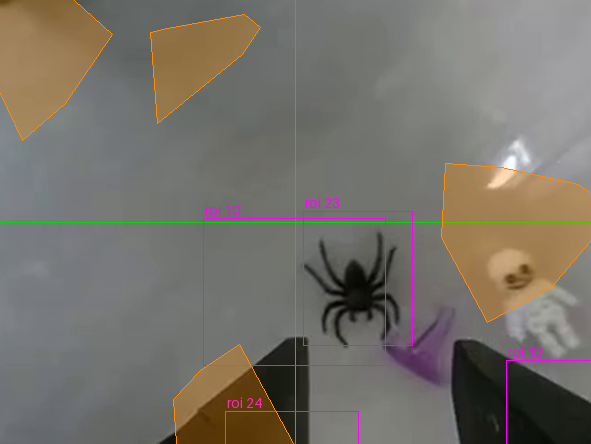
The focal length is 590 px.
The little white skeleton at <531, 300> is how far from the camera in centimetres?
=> 16.9 centimetres
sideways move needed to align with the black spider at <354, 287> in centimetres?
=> Left: 0.3 centimetres
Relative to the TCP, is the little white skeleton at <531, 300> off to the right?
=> Yes
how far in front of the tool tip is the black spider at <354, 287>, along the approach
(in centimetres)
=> 6.8 centimetres
